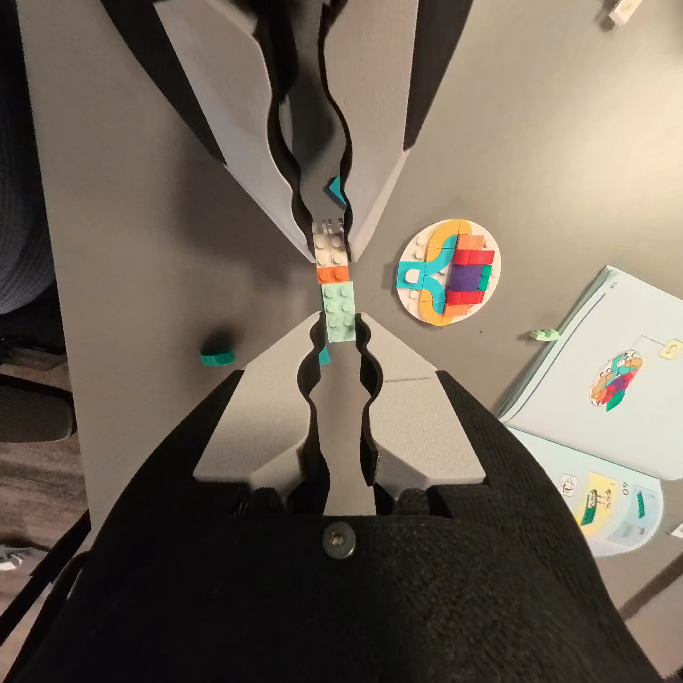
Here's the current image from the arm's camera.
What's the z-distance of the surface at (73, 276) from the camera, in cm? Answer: 18 cm
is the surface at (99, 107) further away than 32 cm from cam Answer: No
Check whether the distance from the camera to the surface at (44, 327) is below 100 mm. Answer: No
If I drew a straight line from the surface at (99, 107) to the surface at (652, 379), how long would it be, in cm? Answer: 38 cm
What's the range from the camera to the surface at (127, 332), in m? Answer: 0.19 m
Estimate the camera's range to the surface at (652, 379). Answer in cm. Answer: 21 cm
